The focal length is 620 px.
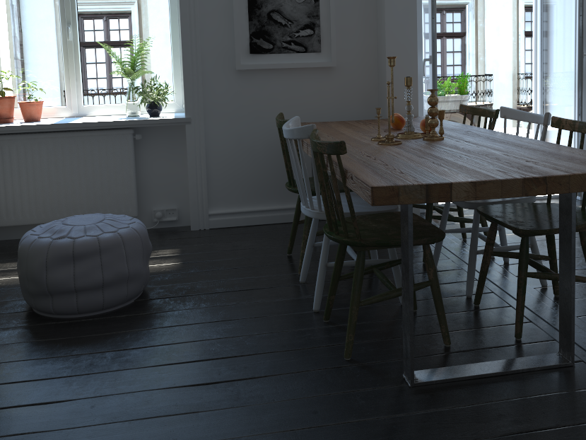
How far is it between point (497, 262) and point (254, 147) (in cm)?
177

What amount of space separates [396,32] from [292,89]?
802mm

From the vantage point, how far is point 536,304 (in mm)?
2811

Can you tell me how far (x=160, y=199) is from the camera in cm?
436

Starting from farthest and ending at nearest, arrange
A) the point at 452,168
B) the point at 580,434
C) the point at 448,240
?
the point at 448,240
the point at 452,168
the point at 580,434

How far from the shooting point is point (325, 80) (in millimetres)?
4218

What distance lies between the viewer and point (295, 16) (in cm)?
408

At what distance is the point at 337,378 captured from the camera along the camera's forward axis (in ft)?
7.51

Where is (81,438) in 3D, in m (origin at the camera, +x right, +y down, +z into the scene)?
(-0.63, 0.65, 2.02)

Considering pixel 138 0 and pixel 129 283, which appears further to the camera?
pixel 138 0

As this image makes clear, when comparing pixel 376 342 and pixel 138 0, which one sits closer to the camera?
pixel 376 342

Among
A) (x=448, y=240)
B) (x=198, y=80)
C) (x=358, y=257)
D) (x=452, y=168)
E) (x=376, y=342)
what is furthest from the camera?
(x=198, y=80)

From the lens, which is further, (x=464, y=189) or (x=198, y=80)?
(x=198, y=80)

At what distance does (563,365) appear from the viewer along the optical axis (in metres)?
2.28

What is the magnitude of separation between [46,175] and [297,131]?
2.16 m

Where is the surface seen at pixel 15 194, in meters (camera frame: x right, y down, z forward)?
(-1.79, -0.17, 4.12)

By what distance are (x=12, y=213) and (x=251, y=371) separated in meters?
2.51

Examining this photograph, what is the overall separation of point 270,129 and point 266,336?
6.35ft

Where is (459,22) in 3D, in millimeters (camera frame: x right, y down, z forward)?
(3551, -4191, 12741)

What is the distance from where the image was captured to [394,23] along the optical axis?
3997 millimetres

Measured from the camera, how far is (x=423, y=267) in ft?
11.1

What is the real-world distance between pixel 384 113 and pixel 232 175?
1.12 metres

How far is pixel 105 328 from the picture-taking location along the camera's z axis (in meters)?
2.81
